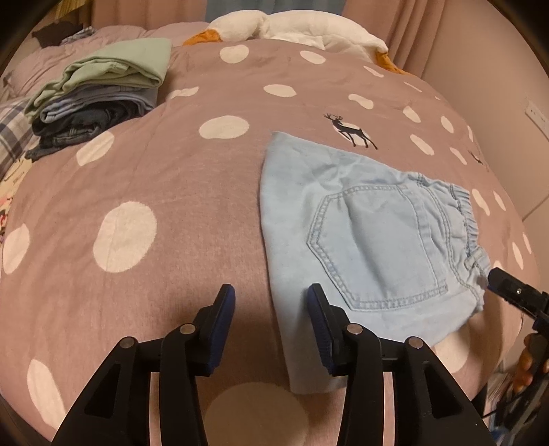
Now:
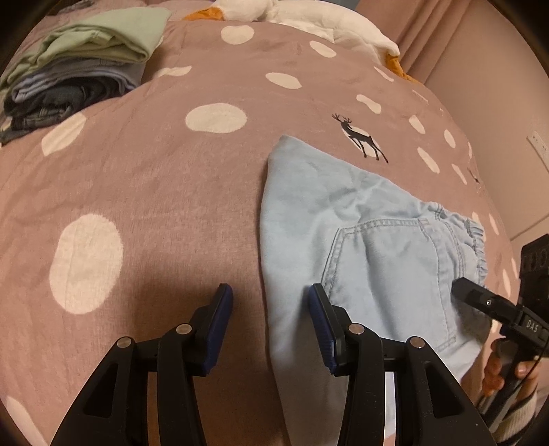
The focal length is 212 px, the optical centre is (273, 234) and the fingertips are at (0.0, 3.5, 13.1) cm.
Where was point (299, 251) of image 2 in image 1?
[291, 211]
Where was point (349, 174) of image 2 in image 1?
[327, 153]
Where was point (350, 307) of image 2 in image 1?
[334, 251]
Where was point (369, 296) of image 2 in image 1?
[353, 246]
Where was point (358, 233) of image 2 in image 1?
[341, 198]
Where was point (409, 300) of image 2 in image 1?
[390, 248]
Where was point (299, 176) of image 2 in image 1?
[285, 158]
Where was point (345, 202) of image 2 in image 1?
[328, 176]
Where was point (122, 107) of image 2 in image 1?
[144, 125]
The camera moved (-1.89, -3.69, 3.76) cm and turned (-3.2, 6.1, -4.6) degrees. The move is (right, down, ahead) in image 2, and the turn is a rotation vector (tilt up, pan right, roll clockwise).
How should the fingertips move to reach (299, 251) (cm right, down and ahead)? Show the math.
Match in image 1: (291, 211)
Lens distortion: small
Corrected for the turn = (291, 211) rotated by (3.2, -6.1, 4.6) degrees = (271, 200)
Parallax in y = 200 − 251 = -51 px
Pixels from centre = 200 − 234 = -34 px
Depth = (focal length × move down − pixels from centre × move ahead) ÷ parallax = (212 × (-3.69) − (-34) × 3.76) ÷ (-51) = (-782.28 − (-127.84)) ÷ (-51) = -654.44 ÷ (-51) = 12.8 cm
Right of the camera = (x − centre x) × depth ÷ focal length = (299 − 273) × 12.8 ÷ 212 = 1.6 cm
Down from the camera = (y − centre y) × depth ÷ focal length = (251 − 234) × 12.8 ÷ 212 = 1.0 cm
From the fingertips = (right, down, depth) − fingertips = (1.6, 1.0, 12.8) − (0.0, 3.5, 13.1) = (1.6, -2.5, -0.3) cm
Would closing now pinch that exact spot? no
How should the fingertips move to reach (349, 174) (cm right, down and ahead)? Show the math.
Match in image 1: (327, 153)
Lens distortion: small
Corrected for the turn = (327, 153) rotated by (3.2, -6.1, 4.6) degrees = (311, 145)
Parallax in x = 311 − 349 = -38 px
Pixels from centre = 311 − 273 = 38 px
Depth = (focal length × move right − pixels from centre × move ahead) ÷ parallax = (212 × (-1.89) − 38 × 3.76) ÷ (-38) = (-400.68 − 142.88) ÷ (-38) = -543.56 ÷ (-38) = 14.3 cm
Right of the camera ≈ 5.5 cm
Down from the camera ≈ -4.4 cm
From the fingertips = (right, down, depth) − fingertips = (5.5, -4.4, 14.3) − (0.0, 3.5, 13.1) = (5.5, -7.9, 1.2) cm
Would closing now pinch that exact spot? no
